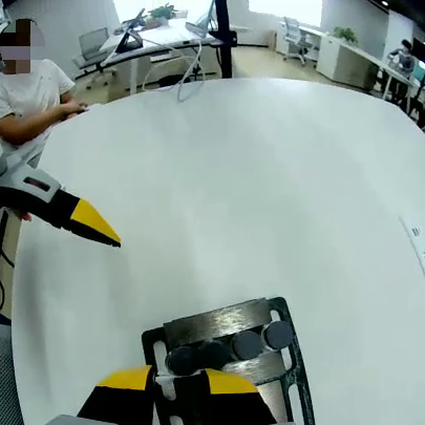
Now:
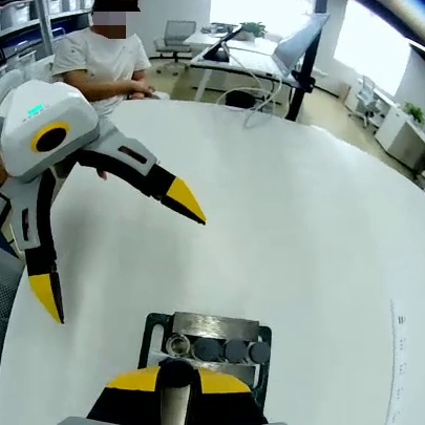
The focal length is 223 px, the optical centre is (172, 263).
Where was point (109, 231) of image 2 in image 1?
[76, 260]
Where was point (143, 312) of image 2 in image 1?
[135, 335]
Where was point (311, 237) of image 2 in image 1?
[289, 183]
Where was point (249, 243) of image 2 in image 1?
[225, 215]
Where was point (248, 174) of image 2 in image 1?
[198, 145]
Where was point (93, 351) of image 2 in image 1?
hidden
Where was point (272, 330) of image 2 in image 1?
[284, 299]
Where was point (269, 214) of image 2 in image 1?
[235, 177]
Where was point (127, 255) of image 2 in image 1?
[101, 278]
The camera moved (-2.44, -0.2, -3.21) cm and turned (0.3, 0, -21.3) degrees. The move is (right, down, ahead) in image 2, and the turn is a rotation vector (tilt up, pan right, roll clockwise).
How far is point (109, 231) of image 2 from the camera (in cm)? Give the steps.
Same point in image 1: (76, 260)
Lens distortion: too large to triangulate
Depth ~ 28.4 cm
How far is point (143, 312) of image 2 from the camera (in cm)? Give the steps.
Same point in image 1: (135, 335)
Lens distortion: small
Corrected for the turn = (135, 335) rotated by (-0.3, 0, 21.3) degrees = (111, 318)
Disparity in x = 111 - 143 = -32 px
Pixels from centre = 111 - 172 = -61 px
Depth = (focal length * move right - pixels from centre * move ahead) / disparity = (223 * (-2.44) - (-61) * (-3.21)) / (-32) = (-544.12 - 195.81) / (-32) = -739.93 / (-32) = 23.1 cm
